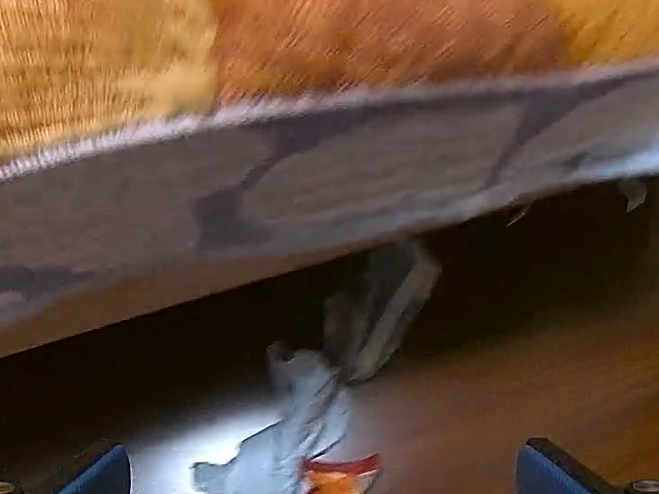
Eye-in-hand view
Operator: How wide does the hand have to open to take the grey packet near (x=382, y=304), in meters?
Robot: 0.059 m
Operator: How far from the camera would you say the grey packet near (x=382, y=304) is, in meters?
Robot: 0.514 m
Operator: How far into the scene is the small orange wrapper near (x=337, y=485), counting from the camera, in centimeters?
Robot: 49.4 cm
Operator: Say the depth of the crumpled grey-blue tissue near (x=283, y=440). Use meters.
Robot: 0.501 m
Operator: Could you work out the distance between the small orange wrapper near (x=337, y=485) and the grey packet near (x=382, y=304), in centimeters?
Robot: 14.1 cm
